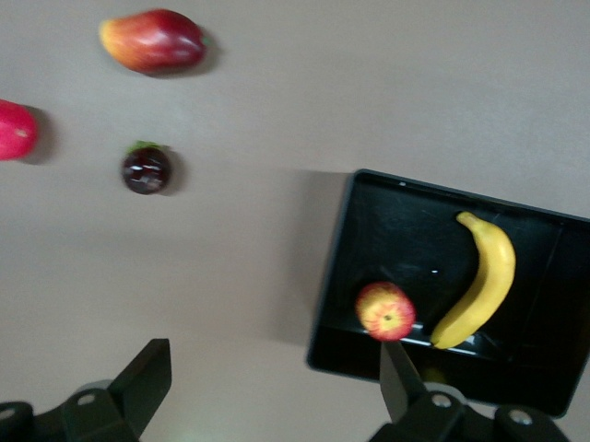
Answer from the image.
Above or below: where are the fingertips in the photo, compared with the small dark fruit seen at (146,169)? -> below
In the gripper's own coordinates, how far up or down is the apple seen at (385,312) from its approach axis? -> 7.0 cm down
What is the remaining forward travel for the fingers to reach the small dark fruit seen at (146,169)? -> about 27.4 cm
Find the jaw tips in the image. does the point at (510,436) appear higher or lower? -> lower
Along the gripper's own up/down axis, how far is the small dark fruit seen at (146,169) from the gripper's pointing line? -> 10.5 cm up
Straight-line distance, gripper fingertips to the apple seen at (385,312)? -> about 30.4 cm
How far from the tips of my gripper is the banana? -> about 39.3 cm
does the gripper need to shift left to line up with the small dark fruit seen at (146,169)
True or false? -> true
